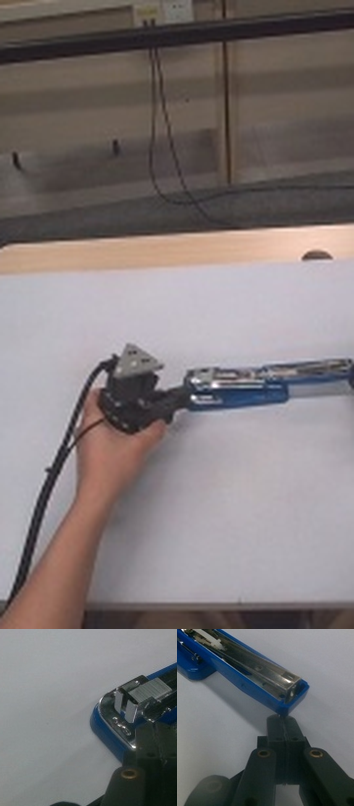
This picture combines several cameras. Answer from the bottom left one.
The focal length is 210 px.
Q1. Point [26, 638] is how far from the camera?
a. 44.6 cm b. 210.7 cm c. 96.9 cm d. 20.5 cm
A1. d

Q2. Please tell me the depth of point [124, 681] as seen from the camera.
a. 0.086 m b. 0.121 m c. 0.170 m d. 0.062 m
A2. c

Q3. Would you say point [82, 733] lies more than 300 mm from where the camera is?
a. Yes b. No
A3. b

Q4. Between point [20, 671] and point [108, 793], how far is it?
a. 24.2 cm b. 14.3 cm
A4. b

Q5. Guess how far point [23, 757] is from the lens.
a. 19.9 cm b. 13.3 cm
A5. b

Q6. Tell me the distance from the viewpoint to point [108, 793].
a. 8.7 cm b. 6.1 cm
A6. b

